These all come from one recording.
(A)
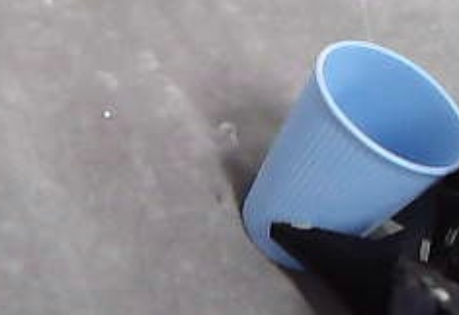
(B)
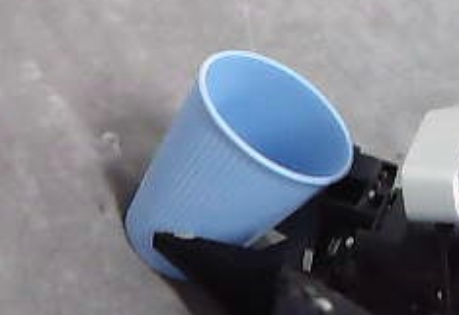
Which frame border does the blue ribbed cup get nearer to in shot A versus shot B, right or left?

Right

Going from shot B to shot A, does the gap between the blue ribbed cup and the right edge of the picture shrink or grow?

Shrink

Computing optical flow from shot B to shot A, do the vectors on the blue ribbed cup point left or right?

Right

